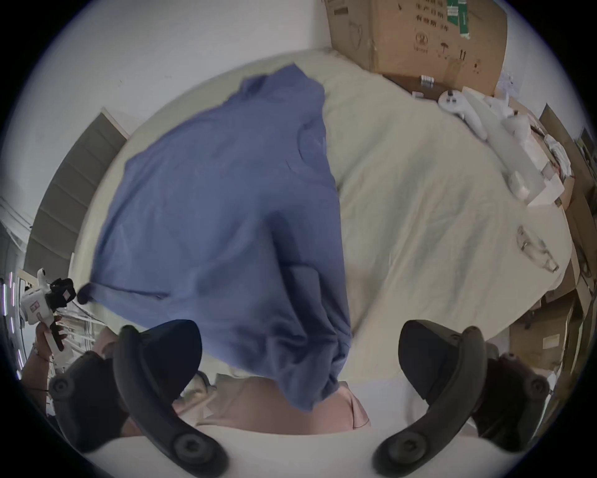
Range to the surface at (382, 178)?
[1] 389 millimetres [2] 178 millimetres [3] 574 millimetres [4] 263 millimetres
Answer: [2]
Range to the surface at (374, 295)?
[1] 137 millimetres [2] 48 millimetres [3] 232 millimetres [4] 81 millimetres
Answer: [1]
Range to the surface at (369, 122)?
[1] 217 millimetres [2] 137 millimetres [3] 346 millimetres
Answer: [1]
